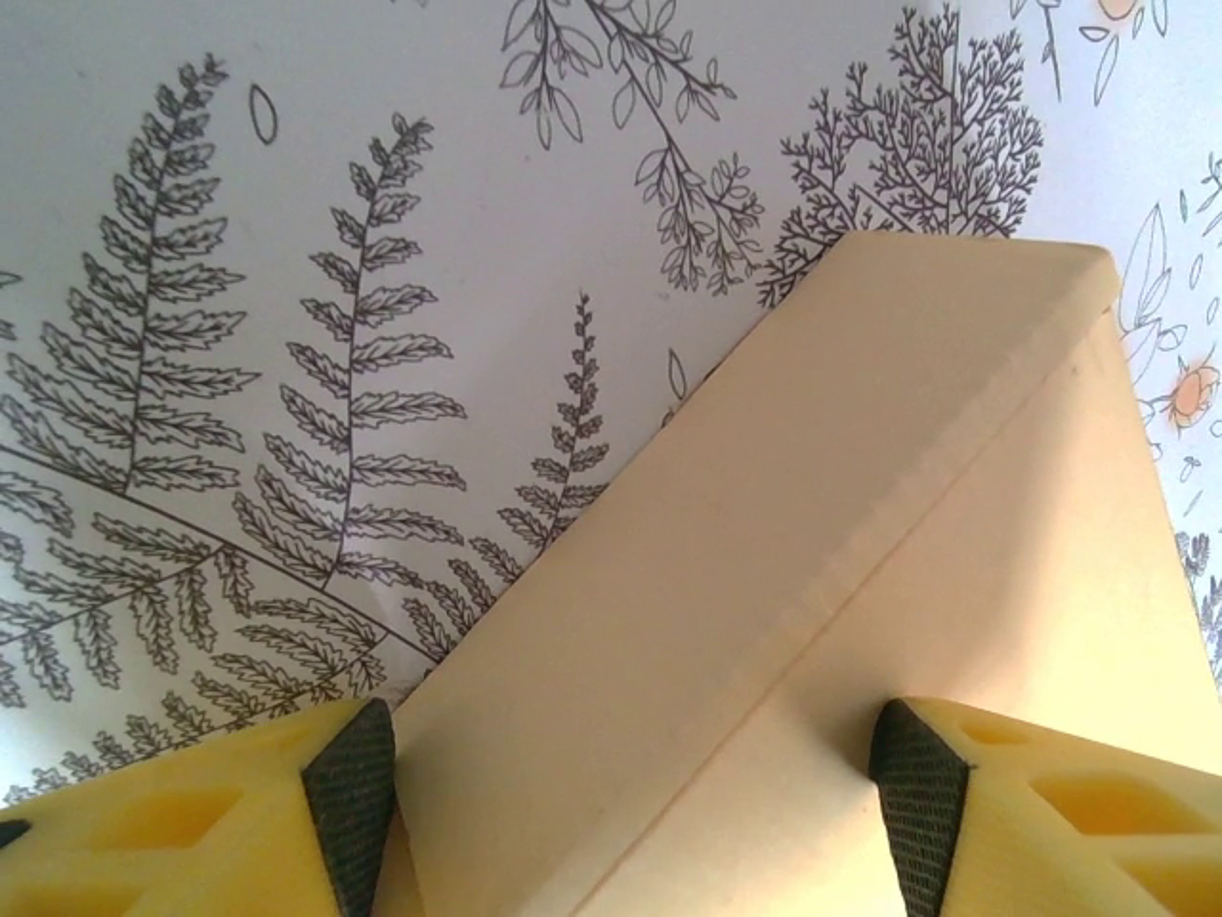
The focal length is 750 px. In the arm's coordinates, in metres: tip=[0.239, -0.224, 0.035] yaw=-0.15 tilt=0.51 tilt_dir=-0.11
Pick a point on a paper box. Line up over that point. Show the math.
Paper box: pixel (764, 633)
Spot straight below the gripper: (631, 731)
Error right in the picture ≈ 0.008 m
Error up in the picture ≈ 0.023 m
Picture right, in the arm's axes = (cos(yaw), sin(yaw)) = (cos(-0.15), sin(-0.15)) = (0.989, -0.149)
Picture up, in the arm's axes = (-sin(yaw), cos(yaw)) = (0.149, 0.989)
Move = error right · picture right + error up · picture up = 0.008 · (0.989, -0.149) + 0.023 · (0.149, 0.989) = (0.011, 0.022) m
Target = tip + move = (0.239, -0.224) + (0.011, 0.022) = (0.250, -0.202) m
Length of the move = √(0.011² + 0.022²) = 0.025 m
Already lined up (within 0.02 m)? 0.025 ≥ 0.02, so no
